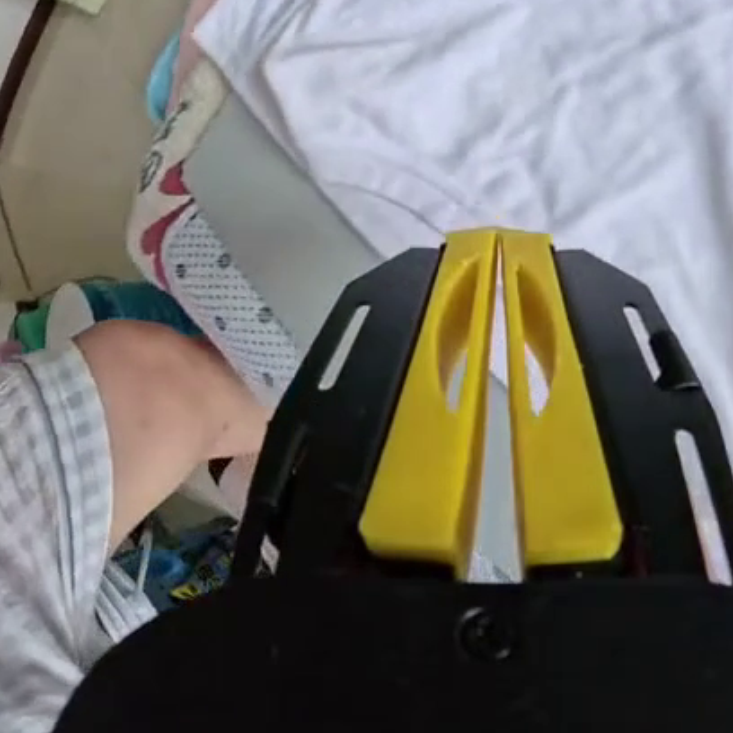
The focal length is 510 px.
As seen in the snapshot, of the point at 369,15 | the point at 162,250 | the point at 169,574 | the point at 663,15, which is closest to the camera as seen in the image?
the point at 663,15

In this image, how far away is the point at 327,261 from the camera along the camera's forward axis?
326mm

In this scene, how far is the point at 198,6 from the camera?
0.584 metres

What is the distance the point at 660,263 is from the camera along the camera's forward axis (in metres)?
0.215

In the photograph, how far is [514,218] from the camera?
0.830 feet

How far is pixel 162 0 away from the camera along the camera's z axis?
4.529 feet

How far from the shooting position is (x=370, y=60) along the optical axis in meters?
0.283

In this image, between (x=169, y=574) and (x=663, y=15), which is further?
(x=169, y=574)

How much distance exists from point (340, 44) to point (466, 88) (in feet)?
0.333

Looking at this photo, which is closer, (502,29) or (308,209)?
(502,29)

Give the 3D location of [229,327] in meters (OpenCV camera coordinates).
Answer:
(-0.107, -0.027, 0.396)

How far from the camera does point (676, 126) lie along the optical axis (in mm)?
198

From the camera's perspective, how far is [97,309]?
3.257 feet

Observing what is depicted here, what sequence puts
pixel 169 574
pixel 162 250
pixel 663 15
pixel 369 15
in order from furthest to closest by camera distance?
pixel 169 574, pixel 162 250, pixel 369 15, pixel 663 15

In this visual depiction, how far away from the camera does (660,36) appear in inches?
7.56

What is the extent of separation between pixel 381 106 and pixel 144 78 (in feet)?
5.115

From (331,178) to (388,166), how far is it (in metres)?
0.044

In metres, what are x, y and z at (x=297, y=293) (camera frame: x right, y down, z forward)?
(-0.047, -0.047, 0.345)

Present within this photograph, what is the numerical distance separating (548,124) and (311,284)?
18.2 cm

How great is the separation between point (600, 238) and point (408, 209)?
4.46 inches

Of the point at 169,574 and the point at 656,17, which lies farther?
the point at 169,574

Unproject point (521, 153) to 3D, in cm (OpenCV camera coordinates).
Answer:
(8.0, -11.2, 24.4)

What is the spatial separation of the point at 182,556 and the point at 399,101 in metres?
1.184
